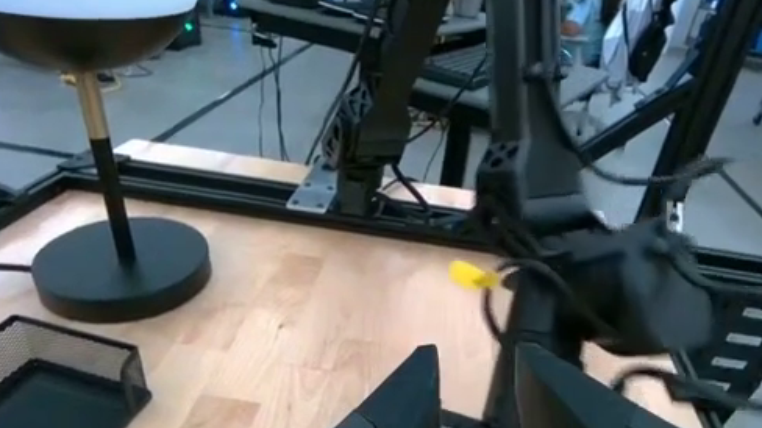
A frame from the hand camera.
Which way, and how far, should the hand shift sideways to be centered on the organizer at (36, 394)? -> Left 30.3 cm
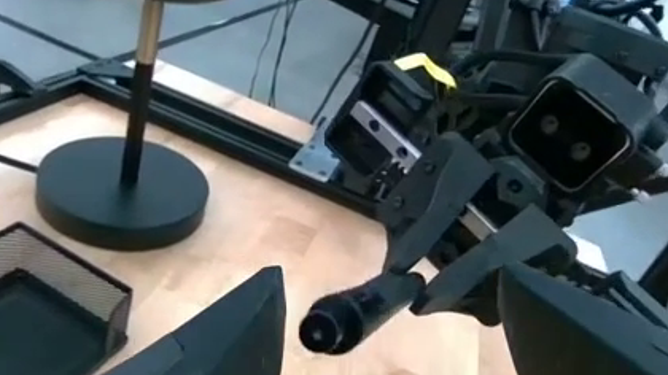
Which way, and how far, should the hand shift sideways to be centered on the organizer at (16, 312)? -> Left 23.9 cm
